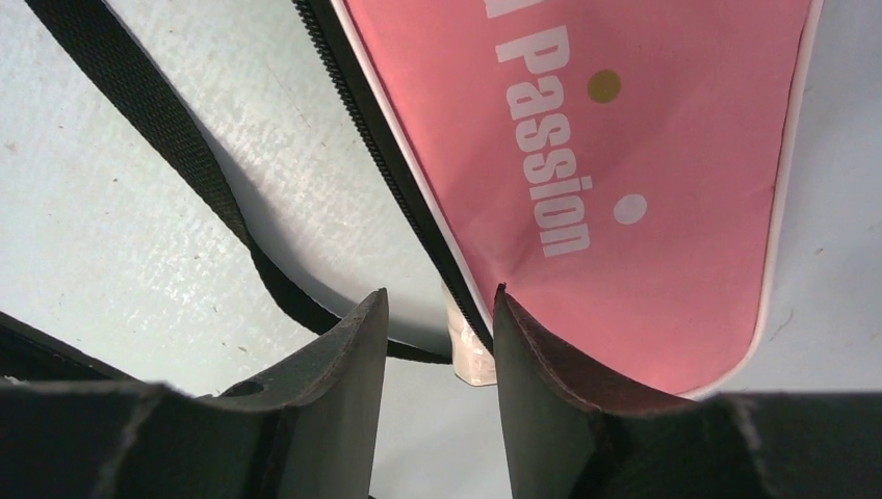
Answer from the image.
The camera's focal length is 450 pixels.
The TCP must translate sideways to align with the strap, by 11.7 cm to the left.
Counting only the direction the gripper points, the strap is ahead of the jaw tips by 6.9 cm.
